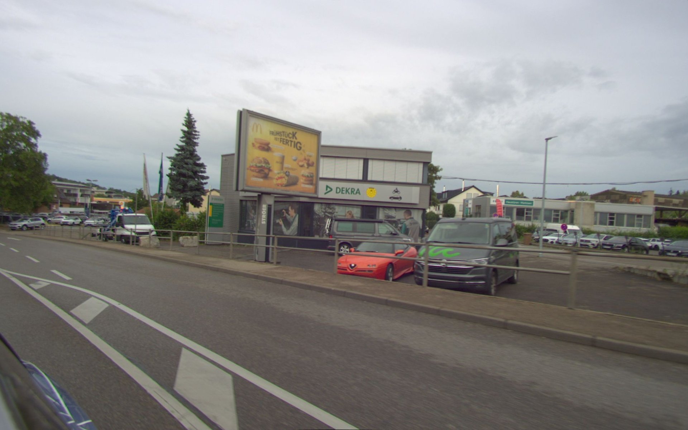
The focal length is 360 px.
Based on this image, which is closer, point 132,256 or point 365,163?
point 132,256

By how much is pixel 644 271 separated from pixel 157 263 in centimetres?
1673

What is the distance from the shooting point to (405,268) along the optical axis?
11.7 meters

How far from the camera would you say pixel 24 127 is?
5115 cm

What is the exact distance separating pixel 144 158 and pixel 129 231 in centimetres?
1229

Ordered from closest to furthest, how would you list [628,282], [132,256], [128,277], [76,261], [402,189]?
[128,277] < [628,282] < [76,261] < [132,256] < [402,189]

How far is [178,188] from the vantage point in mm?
32851

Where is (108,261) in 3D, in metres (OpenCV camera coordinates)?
(-8.47, 1.71, 13.15)

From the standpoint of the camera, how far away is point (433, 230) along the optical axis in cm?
984

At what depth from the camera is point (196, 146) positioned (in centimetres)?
3450

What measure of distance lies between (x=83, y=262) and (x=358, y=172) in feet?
48.0

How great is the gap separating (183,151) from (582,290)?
109 feet

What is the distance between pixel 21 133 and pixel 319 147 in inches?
2227

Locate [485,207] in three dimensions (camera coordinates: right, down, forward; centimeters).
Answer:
(2464, -98, 5997)

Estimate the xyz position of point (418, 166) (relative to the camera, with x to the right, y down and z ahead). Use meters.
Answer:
(4.99, -2.89, 22.35)

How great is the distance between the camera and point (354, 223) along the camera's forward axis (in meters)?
18.8

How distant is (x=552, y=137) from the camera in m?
18.6

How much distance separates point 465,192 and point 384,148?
61364mm

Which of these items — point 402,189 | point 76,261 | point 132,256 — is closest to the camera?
point 76,261

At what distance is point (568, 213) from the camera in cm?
5933

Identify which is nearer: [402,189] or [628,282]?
[628,282]

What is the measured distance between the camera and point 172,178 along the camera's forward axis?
32.8 m

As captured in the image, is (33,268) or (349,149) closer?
(33,268)
